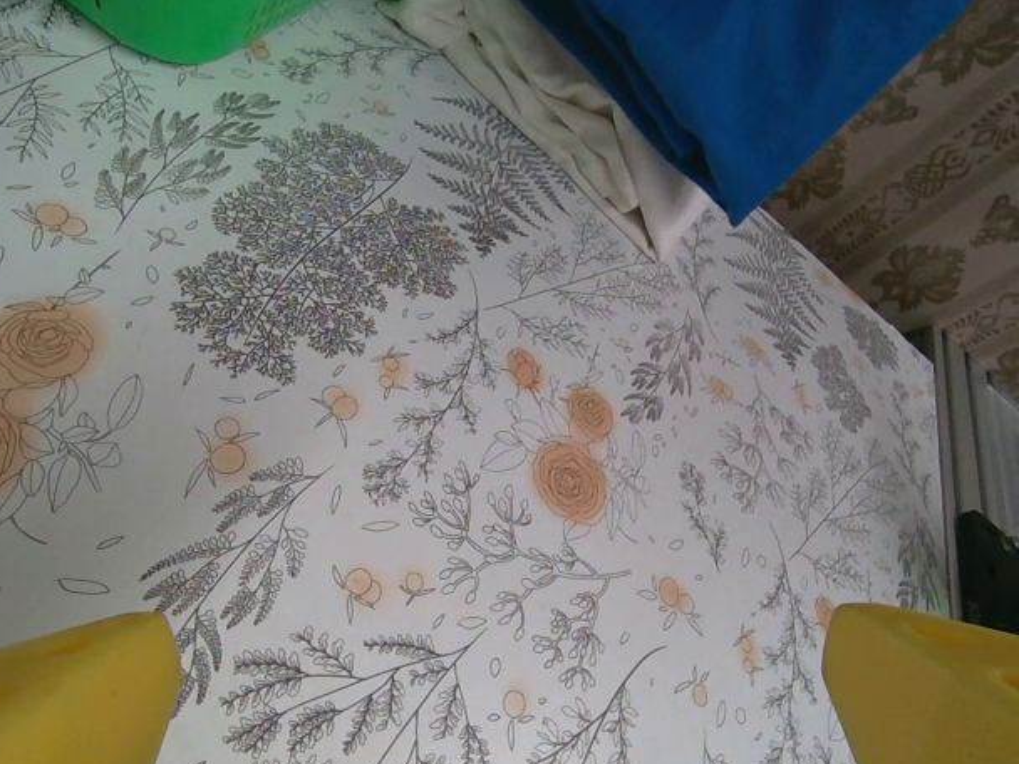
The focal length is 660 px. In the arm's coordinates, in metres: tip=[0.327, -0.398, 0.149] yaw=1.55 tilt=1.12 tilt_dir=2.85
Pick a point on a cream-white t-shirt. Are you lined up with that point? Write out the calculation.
Cream-white t-shirt: at (558, 114)
Spot straight below the gripper: (289, 739)
Offset right in the image ≈ 0.095 m
Offset up in the image ≈ 0.332 m
Image right, in the arm's axes = (cos(yaw), sin(yaw)) = (cos(1.55), sin(1.55)) = (0.021, 1.000)
Image up, in the arm's axes = (-sin(yaw), cos(yaw)) = (-1.000, 0.021)
Move = offset right × image right + offset up × image up = 0.095 × (0.021, 1.000) + 0.332 × (-1.000, 0.021) = (-0.330, 0.102) m
Target = tip + move = (0.327, -0.398) + (-0.330, 0.102) = (-0.003, -0.296) m
Distance to move = √((-0.330)² + 0.102²) = 0.345 m
Lined up (within 0.02 m)? 0.345 ≥ 0.02, so no
